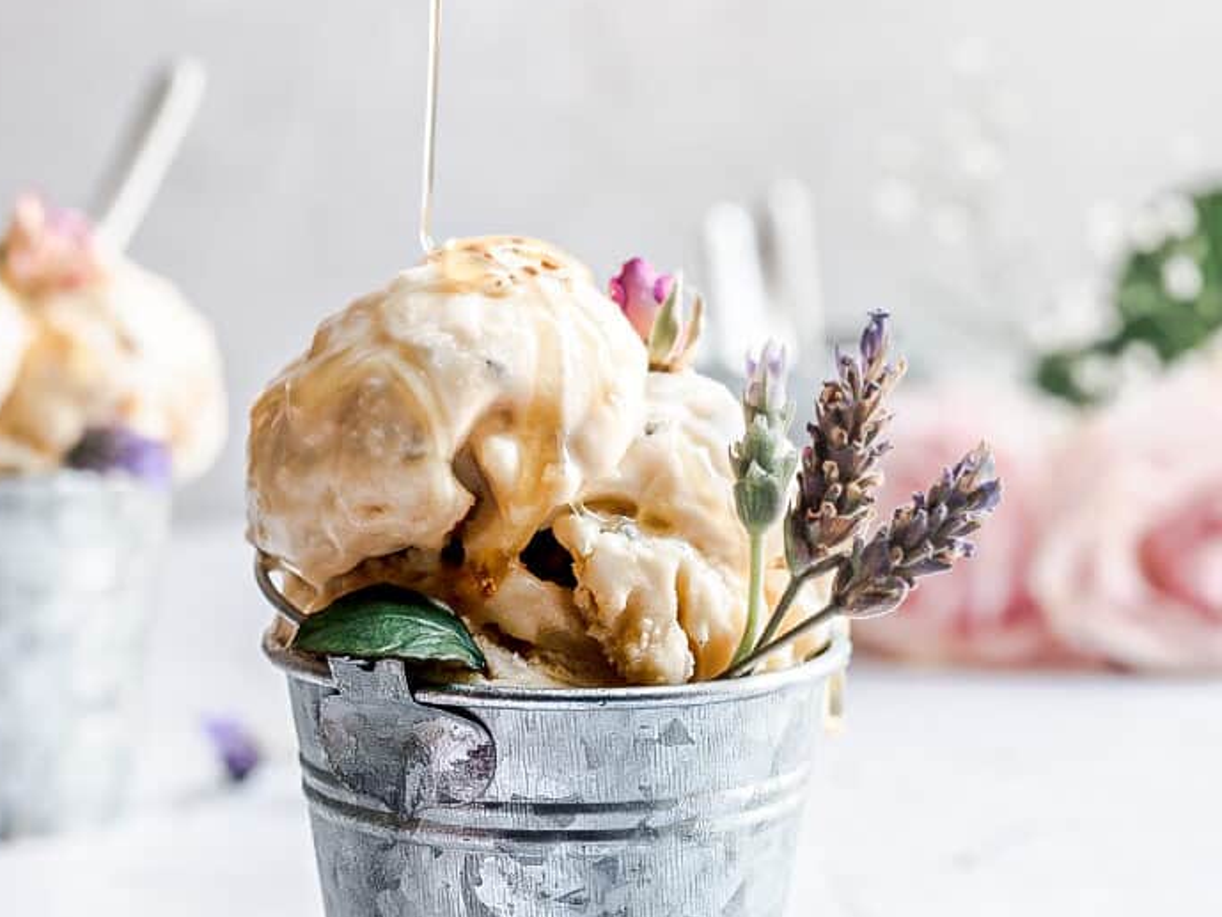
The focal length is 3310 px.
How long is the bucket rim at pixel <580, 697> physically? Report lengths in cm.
7.3 cm

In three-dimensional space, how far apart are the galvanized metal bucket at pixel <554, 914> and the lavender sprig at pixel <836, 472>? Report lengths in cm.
6.8 cm

